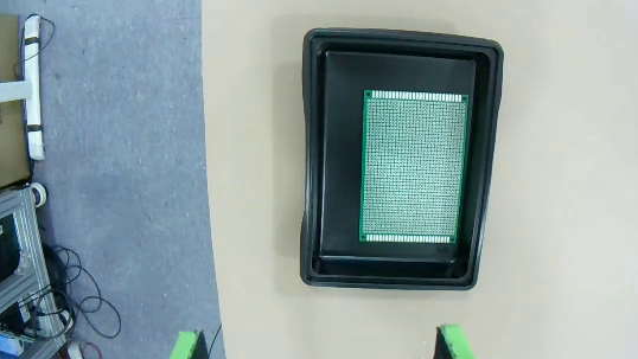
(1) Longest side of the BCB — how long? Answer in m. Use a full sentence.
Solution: Measured along its longest side, the BCB is about 0.117 meters.
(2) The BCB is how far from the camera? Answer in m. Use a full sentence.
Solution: The estimated depth of the BCB from the camera is 0.318 meters.
